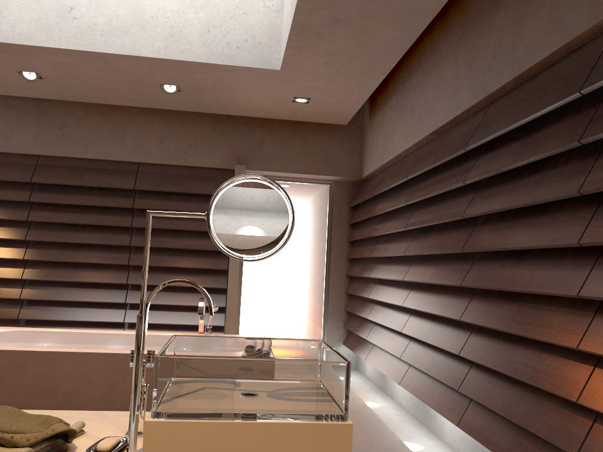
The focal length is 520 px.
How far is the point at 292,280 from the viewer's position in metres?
5.73

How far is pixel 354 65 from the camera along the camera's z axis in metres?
3.82

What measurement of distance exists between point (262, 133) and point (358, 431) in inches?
129

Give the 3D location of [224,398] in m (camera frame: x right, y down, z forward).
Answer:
(-0.16, 0.35, 1.07)

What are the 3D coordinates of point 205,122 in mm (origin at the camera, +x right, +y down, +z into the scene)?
(-999, -1085, 5449)

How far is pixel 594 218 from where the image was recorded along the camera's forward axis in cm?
191

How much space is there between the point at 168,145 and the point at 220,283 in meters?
1.52

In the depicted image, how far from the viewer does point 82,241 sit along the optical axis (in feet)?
16.8

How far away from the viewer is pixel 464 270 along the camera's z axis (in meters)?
2.94

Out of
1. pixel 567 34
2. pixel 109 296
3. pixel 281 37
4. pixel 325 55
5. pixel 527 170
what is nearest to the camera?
pixel 567 34

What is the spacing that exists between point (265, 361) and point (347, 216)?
4.80 metres

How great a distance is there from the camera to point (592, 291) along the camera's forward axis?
6.03 ft

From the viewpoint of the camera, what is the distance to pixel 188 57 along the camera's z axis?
12.8ft

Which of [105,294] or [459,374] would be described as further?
[105,294]

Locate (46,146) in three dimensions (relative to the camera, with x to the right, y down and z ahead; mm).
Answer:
(-2546, -792, 5221)

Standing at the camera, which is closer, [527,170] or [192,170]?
[527,170]

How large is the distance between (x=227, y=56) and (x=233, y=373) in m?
3.29

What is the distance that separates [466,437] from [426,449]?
0.90ft

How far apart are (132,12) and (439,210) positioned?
2.65 m

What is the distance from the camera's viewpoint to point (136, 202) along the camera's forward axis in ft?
17.2

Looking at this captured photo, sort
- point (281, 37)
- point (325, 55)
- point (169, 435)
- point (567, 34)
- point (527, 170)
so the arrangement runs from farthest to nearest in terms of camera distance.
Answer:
1. point (281, 37)
2. point (325, 55)
3. point (527, 170)
4. point (567, 34)
5. point (169, 435)

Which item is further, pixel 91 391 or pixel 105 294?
pixel 105 294

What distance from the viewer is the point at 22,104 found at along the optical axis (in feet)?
17.1
